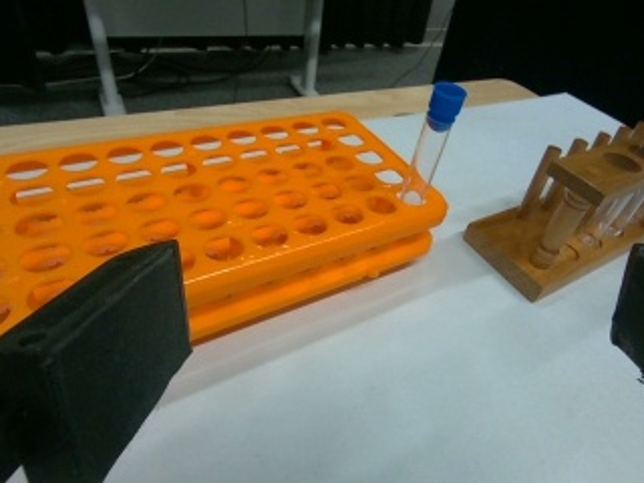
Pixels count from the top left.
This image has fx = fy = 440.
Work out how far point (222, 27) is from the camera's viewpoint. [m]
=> 1.628 meters
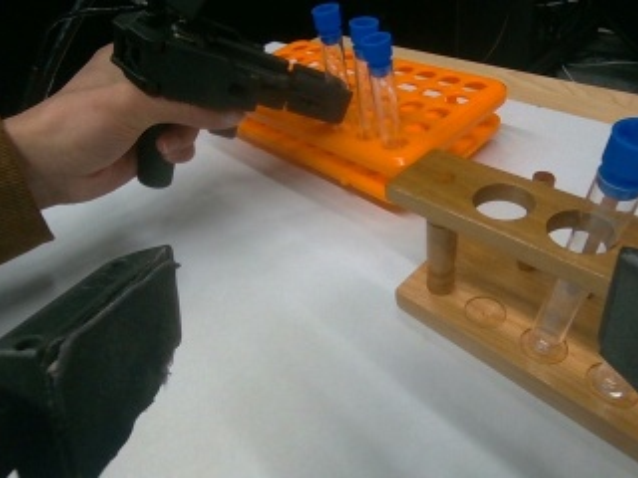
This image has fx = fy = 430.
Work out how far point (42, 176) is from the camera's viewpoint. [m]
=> 0.256 meters
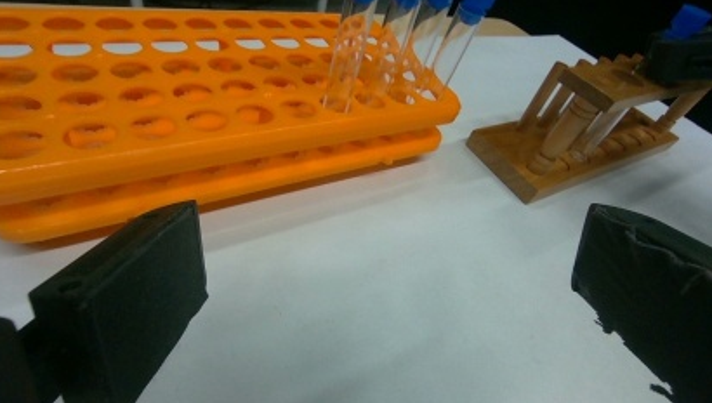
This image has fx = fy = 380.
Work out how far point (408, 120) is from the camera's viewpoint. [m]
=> 0.220 meters
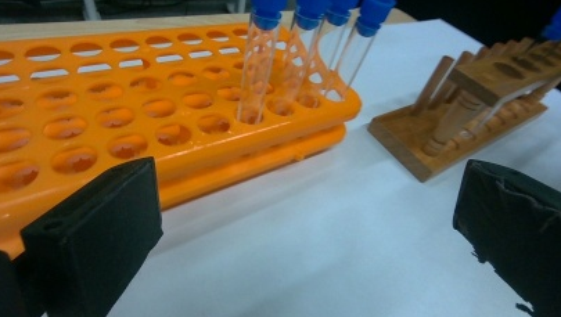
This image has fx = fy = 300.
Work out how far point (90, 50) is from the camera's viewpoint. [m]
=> 0.197 meters
